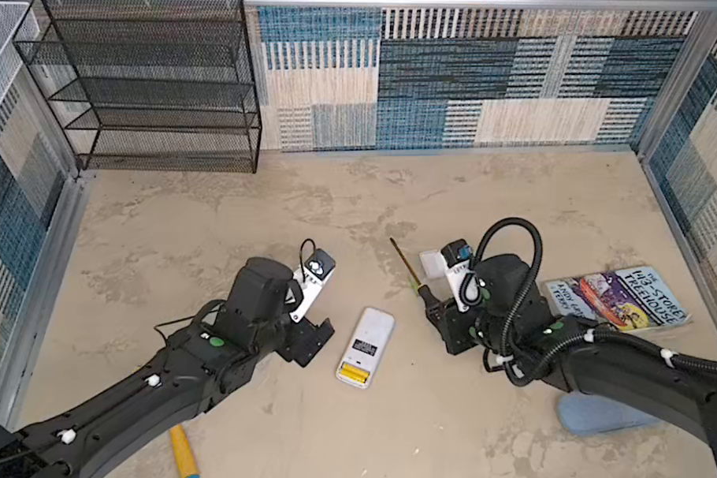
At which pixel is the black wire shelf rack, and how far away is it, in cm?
(133, 81), 113.0 cm
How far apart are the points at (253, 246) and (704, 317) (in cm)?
78.9
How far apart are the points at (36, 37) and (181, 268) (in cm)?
44.2
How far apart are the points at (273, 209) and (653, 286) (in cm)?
68.1
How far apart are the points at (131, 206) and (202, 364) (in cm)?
64.7
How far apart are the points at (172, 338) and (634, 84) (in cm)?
100.4
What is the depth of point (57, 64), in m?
1.09
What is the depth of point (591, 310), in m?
0.97
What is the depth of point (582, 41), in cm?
108.7
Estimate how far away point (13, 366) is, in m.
1.00
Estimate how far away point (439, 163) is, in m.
1.24
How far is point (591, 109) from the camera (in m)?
1.21
